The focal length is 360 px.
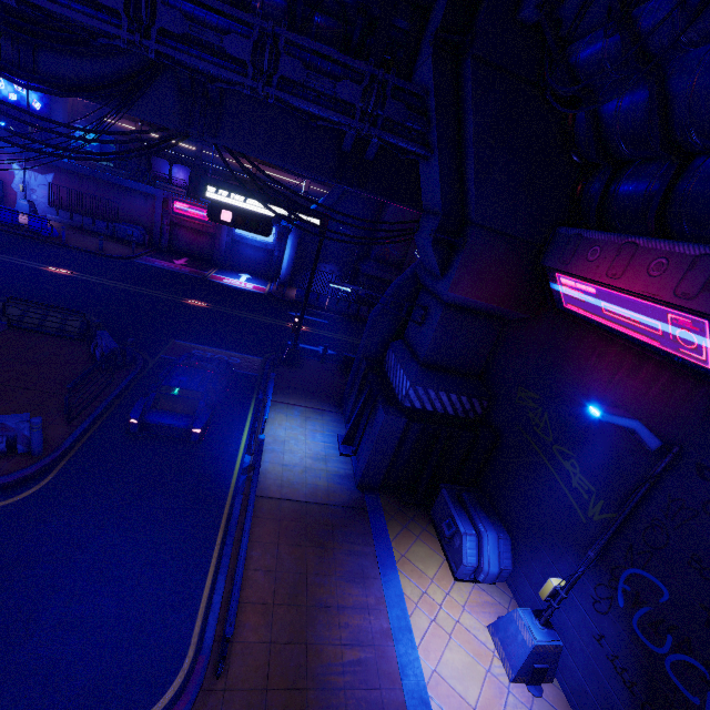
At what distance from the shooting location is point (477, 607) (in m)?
8.65

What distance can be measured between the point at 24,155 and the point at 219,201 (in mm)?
24573

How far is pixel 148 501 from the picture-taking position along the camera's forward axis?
29.0 feet

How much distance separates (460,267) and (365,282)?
66.7 feet

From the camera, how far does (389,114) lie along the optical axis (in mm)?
8453

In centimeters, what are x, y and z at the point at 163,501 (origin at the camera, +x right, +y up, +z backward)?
(-483, -371, -896)

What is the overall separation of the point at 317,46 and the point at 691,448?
10.8m

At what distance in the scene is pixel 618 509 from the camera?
7.18 meters

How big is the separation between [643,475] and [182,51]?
42.2 feet

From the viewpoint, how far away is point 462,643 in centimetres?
775

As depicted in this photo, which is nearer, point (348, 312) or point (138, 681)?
point (138, 681)

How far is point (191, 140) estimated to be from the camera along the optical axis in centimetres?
3297

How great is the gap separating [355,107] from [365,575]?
11.4 meters

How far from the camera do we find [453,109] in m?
8.29

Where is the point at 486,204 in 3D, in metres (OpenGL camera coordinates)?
(3.19, 3.65, -8.62)

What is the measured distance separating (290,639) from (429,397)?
6710 mm

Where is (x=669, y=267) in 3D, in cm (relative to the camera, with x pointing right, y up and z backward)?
(544, 151, -614)

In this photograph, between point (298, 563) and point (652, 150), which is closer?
point (652, 150)

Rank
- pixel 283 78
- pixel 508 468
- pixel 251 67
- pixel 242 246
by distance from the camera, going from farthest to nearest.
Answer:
pixel 242 246 → pixel 508 468 → pixel 283 78 → pixel 251 67

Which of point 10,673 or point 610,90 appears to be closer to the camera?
point 10,673

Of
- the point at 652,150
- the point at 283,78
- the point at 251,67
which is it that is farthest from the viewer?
the point at 283,78

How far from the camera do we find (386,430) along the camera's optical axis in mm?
10375

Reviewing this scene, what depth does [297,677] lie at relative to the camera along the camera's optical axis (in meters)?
6.37
